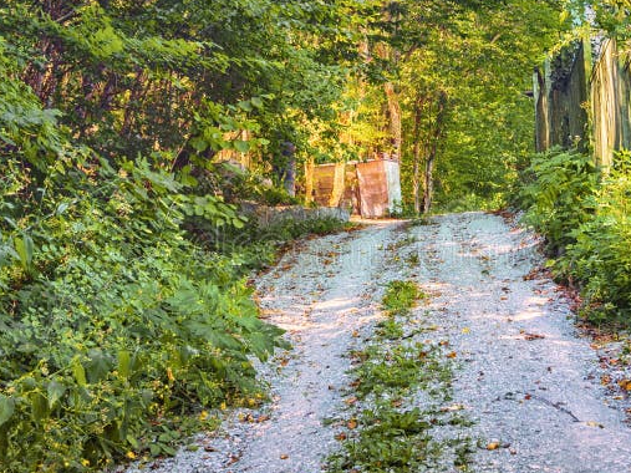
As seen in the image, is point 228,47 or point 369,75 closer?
point 228,47

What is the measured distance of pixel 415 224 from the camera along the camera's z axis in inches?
750

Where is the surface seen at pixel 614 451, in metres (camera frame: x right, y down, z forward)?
(1.90, 1.37, 5.38)

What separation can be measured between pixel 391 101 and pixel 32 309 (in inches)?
962

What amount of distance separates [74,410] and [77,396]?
0.26 metres

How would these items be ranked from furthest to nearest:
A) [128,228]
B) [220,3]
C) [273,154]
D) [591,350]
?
[273,154], [220,3], [591,350], [128,228]

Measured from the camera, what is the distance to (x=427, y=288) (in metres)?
11.5

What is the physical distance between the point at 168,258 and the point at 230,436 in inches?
73.3

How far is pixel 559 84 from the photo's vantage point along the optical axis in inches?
740

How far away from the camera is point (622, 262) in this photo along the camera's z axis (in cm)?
848

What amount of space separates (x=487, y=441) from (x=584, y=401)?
1.18 meters

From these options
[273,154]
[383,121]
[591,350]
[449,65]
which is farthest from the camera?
[383,121]

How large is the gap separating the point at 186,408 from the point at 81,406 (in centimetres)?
236

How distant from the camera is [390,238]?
17.0 meters

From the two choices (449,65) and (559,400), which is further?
(449,65)

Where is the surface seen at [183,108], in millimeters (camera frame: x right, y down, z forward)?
(-2105, -2047, 14035)

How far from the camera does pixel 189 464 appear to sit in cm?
621

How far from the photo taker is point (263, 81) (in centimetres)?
1347

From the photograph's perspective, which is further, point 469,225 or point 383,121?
point 383,121

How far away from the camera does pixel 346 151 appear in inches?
761

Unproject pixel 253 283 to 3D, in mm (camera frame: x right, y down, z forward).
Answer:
(-972, 734, 13702)

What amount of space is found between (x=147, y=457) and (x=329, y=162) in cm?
2235

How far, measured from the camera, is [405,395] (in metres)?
6.96
